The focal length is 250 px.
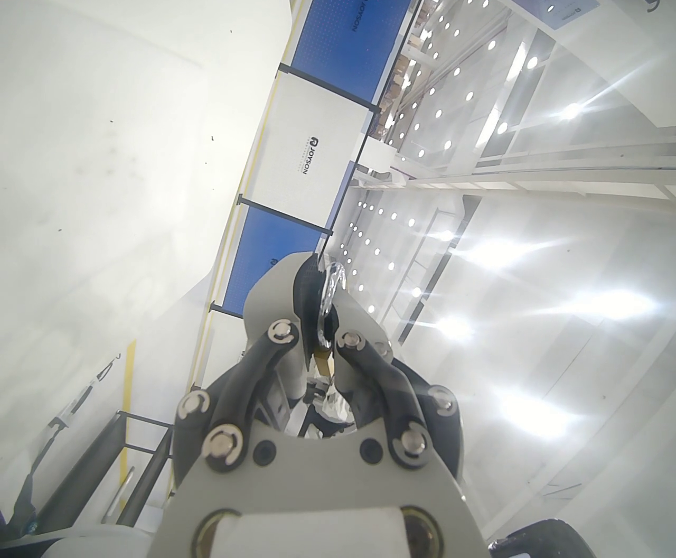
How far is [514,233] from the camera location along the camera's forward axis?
4452 mm

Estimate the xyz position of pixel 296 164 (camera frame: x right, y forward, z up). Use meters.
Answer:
(-0.358, 2.884, 1.323)

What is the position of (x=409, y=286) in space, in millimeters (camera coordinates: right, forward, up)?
(1888, 5826, -156)

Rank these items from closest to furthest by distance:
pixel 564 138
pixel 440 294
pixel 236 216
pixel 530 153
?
1. pixel 236 216
2. pixel 564 138
3. pixel 530 153
4. pixel 440 294

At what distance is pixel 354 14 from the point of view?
2.272m

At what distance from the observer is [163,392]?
2720 millimetres

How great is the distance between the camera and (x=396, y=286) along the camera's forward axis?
20.067 feet

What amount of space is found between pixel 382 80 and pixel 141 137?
3074mm

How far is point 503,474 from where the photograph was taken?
4.392 meters

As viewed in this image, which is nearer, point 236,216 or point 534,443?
point 236,216

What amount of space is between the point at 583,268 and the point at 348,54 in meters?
4.543

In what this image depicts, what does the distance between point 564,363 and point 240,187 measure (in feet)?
18.497

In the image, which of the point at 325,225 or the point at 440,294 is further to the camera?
the point at 440,294

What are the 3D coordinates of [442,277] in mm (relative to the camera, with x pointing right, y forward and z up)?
(2444, 5336, 57)

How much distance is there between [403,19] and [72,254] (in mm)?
3394

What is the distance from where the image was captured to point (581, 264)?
3.755 metres

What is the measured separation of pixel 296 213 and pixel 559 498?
21.132 feet

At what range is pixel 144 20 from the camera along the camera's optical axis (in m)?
0.166

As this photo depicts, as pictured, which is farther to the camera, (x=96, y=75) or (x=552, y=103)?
(x=552, y=103)

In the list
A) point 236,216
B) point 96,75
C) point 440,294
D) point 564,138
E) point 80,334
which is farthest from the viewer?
point 440,294

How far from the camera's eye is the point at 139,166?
9.28 inches

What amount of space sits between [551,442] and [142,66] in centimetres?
621.0

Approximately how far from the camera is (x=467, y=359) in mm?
4799
